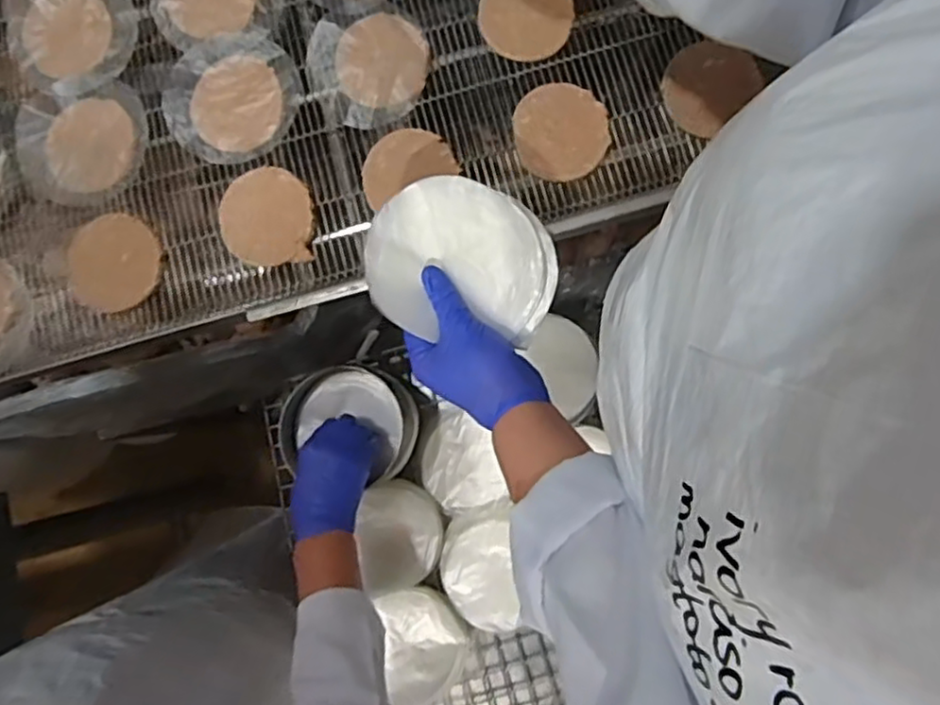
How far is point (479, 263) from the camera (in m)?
0.488
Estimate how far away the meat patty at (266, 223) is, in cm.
59.4
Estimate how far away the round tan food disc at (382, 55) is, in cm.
60.8
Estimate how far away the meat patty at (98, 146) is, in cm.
62.0
